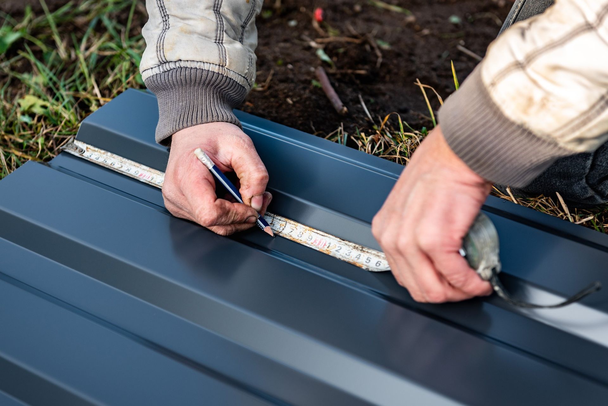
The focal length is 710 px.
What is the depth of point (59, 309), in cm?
65.9
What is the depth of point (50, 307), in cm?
66.0
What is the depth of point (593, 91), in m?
0.544
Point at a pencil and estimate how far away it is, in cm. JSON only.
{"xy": [229, 186], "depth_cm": 70.0}
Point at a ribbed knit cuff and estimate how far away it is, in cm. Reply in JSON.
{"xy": [494, 136], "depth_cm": 56.6}
